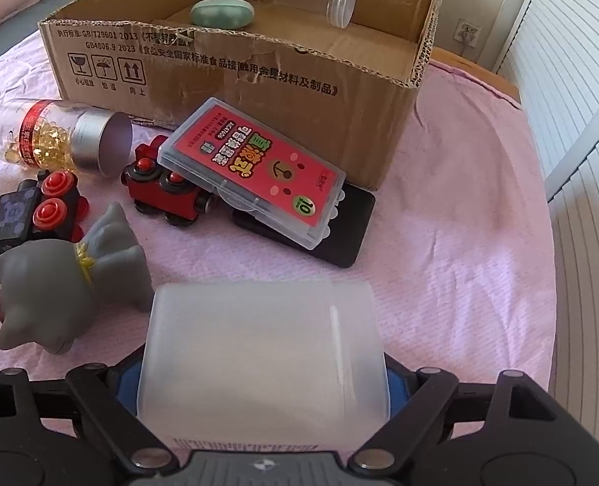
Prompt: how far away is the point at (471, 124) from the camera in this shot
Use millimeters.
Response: 296 mm.

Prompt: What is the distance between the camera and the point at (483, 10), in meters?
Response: 0.986 m.

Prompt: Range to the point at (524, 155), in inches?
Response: 11.3 in.

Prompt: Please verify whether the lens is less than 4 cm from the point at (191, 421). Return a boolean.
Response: False

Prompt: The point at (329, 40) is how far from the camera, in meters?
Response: 0.316 m.

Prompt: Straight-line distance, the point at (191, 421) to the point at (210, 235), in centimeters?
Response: 11.8 cm.

